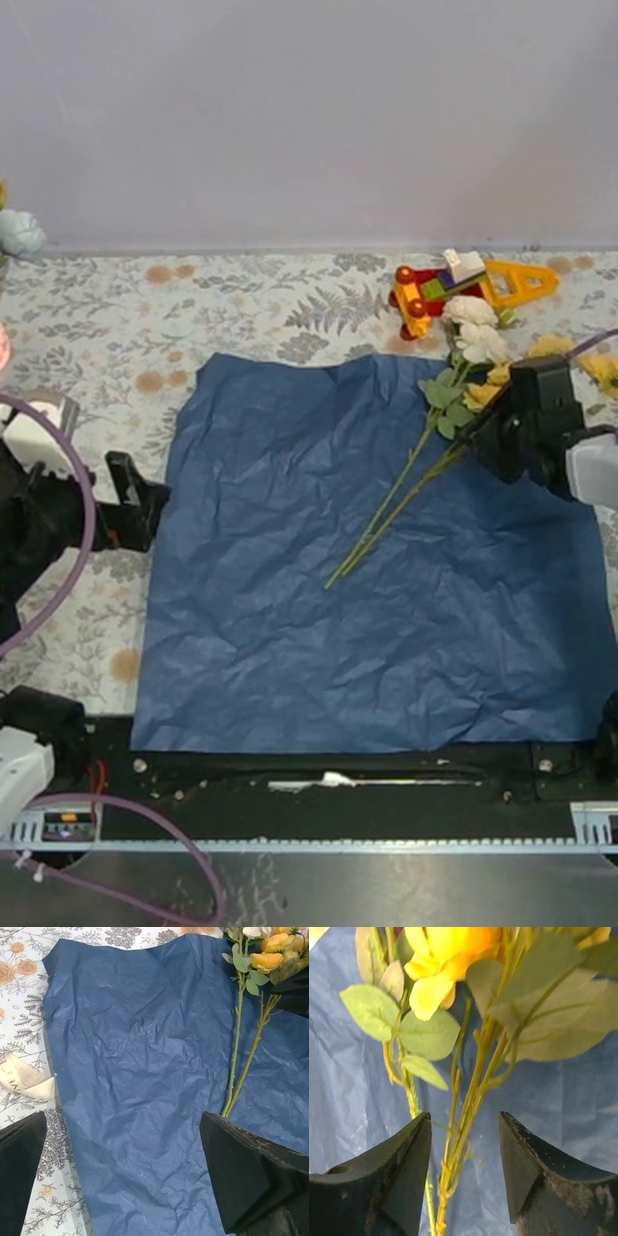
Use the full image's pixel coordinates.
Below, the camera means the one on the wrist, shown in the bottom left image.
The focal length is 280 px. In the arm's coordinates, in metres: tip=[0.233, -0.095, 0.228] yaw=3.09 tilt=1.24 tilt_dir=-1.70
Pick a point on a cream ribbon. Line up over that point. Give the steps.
Cream ribbon: pixel (20, 1078)
Going straight down, the gripper lands at: (86, 1157)
Gap right in the picture ≈ -0.088 m
Gap up in the picture ≈ 0.099 m
Picture right, in the arm's axes = (cos(yaw), sin(yaw)) = (cos(3.09), sin(3.09)) = (-0.999, 0.052)
Picture up, in the arm's axes = (-sin(yaw), cos(yaw)) = (-0.052, -0.999)
Move = gap right * picture right + gap up * picture up = -0.088 * (-0.999, 0.052) + 0.099 * (-0.052, -0.999) = (0.083, -0.103) m
Goal = tip + move = (0.233, -0.095) + (0.083, -0.103) = (0.316, -0.198) m
Length of the move = sqrt(0.083^2 + (-0.103)^2) = 0.132 m
Lined up before the move (within 0.02 m)? 0.132 >= 0.02, so no
